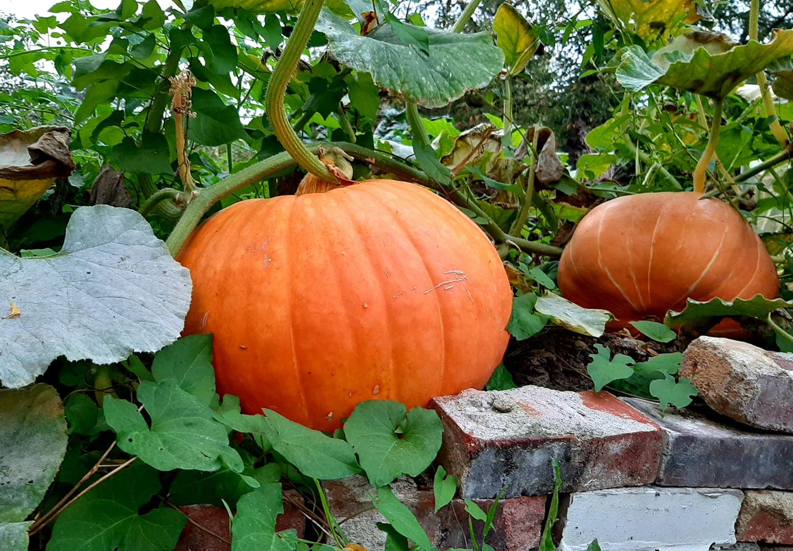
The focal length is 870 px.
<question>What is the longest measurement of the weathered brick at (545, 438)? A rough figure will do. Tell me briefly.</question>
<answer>Around 0.21 m, longest side.</answer>
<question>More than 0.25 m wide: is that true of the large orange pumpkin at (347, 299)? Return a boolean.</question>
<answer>true</answer>
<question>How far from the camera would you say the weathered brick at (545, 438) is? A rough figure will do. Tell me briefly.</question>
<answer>That's 0.81 m.</answer>
